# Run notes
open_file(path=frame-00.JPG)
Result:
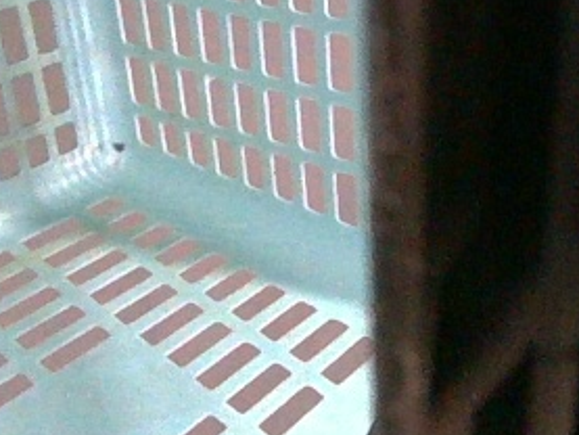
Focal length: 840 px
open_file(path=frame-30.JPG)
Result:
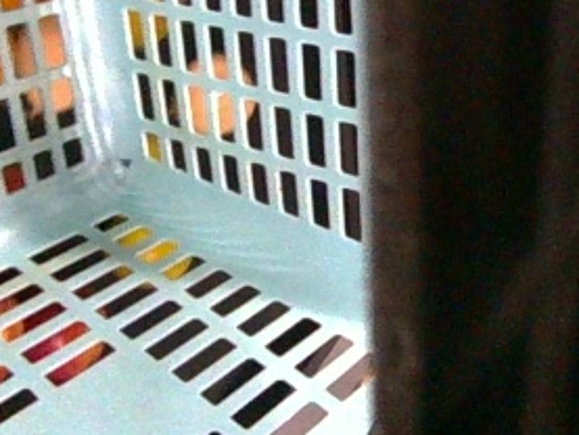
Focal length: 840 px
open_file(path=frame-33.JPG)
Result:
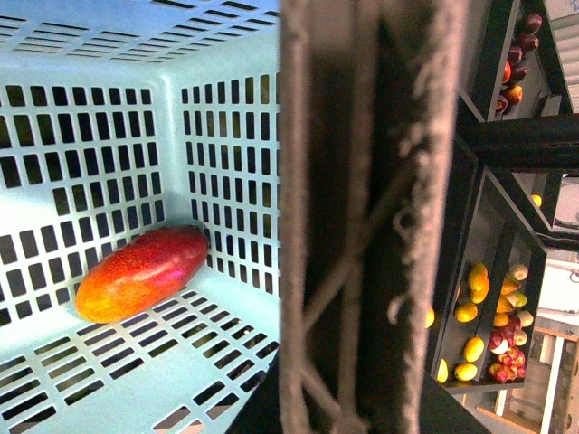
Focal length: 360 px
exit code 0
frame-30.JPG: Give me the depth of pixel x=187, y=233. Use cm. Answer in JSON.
{"estimate_cm": 34.9}
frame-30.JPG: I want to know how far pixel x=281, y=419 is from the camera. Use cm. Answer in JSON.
{"estimate_cm": 27.7}
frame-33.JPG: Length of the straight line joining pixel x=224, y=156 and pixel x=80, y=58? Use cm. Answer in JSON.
{"estimate_cm": 12.3}
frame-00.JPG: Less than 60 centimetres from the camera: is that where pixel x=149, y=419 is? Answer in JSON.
{"estimate": true}
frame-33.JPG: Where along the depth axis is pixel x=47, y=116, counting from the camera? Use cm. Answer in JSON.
{"estimate_cm": 23.3}
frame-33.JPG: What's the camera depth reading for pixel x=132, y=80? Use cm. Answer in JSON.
{"estimate_cm": 29.8}
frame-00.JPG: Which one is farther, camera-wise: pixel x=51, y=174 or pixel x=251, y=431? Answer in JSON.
{"estimate": "pixel x=51, y=174"}
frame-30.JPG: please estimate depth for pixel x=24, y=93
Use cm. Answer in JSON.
{"estimate_cm": 33.7}
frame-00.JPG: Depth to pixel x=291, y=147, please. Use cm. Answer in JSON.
{"estimate_cm": 31.2}
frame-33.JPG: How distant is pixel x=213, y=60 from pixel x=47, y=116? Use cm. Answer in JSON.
{"estimate_cm": 11.9}
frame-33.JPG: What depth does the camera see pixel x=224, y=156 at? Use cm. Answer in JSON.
{"estimate_cm": 28.2}
